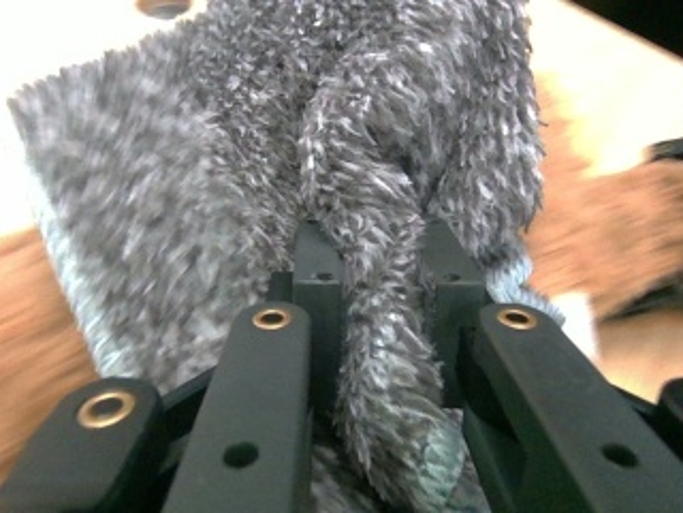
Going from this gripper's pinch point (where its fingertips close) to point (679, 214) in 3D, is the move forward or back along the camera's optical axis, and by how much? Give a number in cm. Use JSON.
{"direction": "forward", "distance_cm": 7.9}

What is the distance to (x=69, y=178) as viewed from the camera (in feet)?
0.408

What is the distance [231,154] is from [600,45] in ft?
1.139

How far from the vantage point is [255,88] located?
0.437 ft

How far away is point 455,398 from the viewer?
8.6 centimetres

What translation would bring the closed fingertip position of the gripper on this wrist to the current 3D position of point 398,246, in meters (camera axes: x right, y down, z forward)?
(0.007, 0.003, -0.012)

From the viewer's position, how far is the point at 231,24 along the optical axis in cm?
13.8

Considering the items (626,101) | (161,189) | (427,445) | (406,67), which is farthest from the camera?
(626,101)

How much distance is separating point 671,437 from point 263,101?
118 mm

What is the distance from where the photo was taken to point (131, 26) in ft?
1.069

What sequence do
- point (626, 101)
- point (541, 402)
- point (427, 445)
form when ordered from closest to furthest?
point (541, 402), point (427, 445), point (626, 101)

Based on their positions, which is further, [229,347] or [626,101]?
[626,101]

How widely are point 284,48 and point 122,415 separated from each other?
105mm

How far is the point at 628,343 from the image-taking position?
220mm

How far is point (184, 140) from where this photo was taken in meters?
0.133

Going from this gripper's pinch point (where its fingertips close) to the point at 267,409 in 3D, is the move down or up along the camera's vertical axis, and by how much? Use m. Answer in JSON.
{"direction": "down", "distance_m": 0.024}

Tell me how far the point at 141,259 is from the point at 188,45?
70mm

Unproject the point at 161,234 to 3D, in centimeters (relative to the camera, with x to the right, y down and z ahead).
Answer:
(-4.7, -0.6, 12.1)

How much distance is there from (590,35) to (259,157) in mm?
350

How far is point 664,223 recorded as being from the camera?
0.617 ft

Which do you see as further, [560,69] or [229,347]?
[560,69]

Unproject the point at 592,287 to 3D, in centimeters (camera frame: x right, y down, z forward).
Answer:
(10.0, 1.2, 18.5)

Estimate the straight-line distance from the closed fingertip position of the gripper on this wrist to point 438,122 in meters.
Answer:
0.032

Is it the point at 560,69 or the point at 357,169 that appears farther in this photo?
the point at 560,69

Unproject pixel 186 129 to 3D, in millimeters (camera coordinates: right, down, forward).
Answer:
(-45, -37, 134)

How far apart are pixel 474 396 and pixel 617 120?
306 mm

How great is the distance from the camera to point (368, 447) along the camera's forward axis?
84 mm
